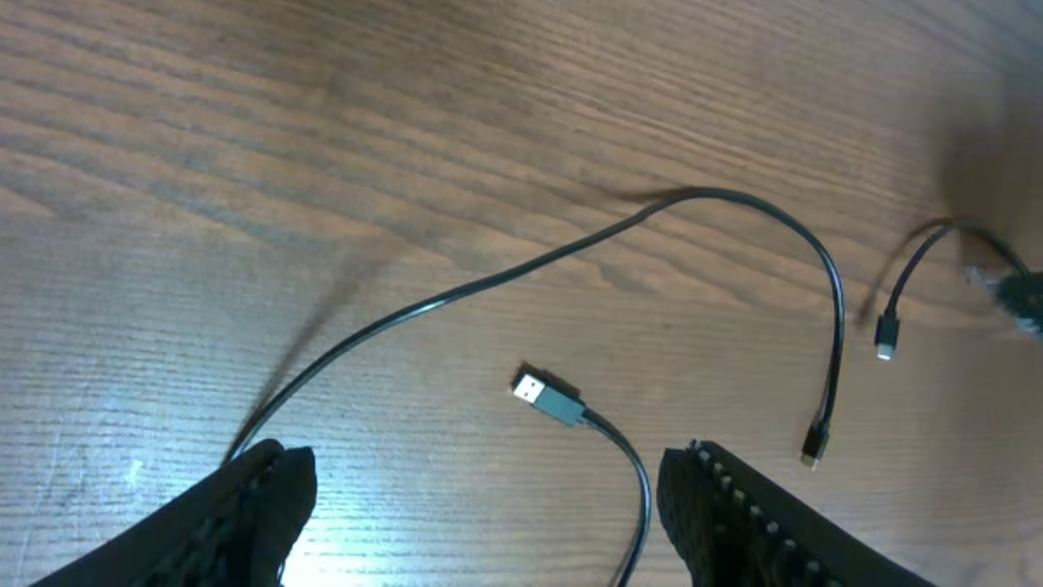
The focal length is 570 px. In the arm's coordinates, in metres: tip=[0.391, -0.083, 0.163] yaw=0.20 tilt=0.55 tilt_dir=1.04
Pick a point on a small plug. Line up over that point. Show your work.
Small plug: at (887, 337)
Spot straight below the gripper: (341, 328)
Offset right in the image ≈ 0.357 m
Offset up in the image ≈ -0.020 m
Image right, in the arm's axes = (cos(yaw), sin(yaw)) = (cos(0.20), sin(0.20)) = (0.980, 0.199)
Image up, in the arm's axes = (-sin(yaw), cos(yaw)) = (-0.199, 0.980)
Move = offset right * image right + offset up * image up = 0.357 * (0.980, 0.199) + (-0.020) * (-0.199, 0.980) = (0.354, 0.051) m
Goal = tip + move = (0.391, -0.083) + (0.354, 0.051) = (0.745, -0.032) m
Distance to move = sqrt(0.354^2 + 0.051^2) = 0.358 m
Lined up already (within 0.02 m)? 0.358 >= 0.02, so no
